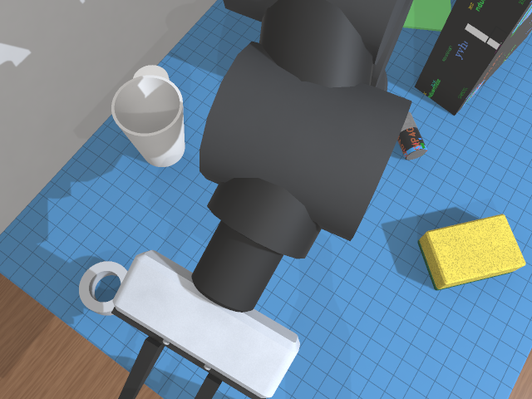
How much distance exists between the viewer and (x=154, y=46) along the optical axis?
3.963 ft

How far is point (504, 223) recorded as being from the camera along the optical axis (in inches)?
20.67

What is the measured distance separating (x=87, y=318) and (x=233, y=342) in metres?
0.235

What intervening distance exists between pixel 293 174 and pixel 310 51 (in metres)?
0.074

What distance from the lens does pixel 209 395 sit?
35.4 centimetres

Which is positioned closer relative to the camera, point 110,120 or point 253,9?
point 253,9

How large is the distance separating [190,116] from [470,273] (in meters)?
0.356

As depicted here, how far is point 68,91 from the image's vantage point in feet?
3.384

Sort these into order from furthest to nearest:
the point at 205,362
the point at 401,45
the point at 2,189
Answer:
the point at 2,189 → the point at 401,45 → the point at 205,362

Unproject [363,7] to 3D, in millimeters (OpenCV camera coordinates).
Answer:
(57, -112, 295)

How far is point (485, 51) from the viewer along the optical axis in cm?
50.9

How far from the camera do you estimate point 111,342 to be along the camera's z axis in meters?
0.509

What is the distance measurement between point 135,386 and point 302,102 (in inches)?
9.21

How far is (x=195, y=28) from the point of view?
0.657 m

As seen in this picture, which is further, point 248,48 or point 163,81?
point 163,81

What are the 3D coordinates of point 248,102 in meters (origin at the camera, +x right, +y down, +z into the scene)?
(-0.010, -0.058, 0.302)

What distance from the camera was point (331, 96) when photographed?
0.990ft

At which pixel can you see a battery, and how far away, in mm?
(411,140), 570 mm
